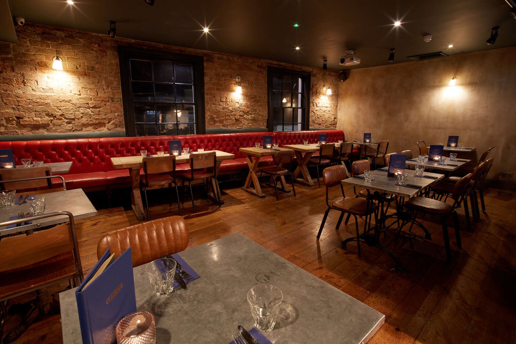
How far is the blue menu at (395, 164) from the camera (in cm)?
281.2
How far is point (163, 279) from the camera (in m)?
1.01
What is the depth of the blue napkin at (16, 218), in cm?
157.1
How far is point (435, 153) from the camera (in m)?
4.05
